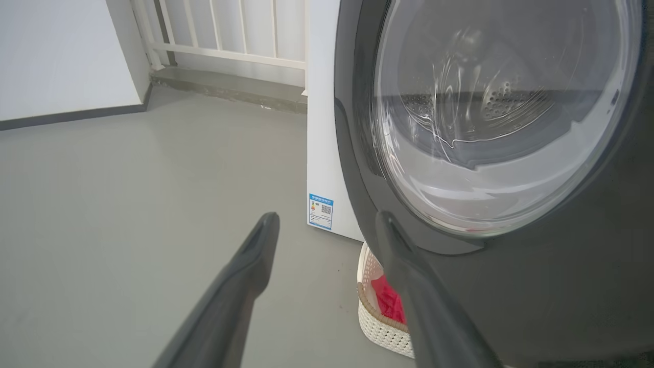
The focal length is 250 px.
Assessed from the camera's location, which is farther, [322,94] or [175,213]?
[175,213]

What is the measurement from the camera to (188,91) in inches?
52.71

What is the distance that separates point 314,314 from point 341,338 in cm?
7.3

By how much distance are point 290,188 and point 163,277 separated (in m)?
0.433

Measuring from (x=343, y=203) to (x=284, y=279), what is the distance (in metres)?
0.230

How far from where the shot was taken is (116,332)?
0.463 metres

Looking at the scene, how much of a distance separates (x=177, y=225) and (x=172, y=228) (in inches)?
0.54

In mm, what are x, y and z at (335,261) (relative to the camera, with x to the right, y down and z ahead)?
(23, 172, 648)

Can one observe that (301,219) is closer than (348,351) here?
No

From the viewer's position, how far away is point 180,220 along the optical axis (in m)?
0.682

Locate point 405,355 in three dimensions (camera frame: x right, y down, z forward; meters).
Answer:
(0.157, 0.322, 0.491)

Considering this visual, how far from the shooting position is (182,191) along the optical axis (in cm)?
76.6

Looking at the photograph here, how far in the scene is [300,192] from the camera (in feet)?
2.723

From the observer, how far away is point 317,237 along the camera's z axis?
699 millimetres

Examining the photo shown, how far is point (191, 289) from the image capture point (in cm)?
54.6

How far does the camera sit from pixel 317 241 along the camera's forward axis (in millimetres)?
688

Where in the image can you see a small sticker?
(320, 211)
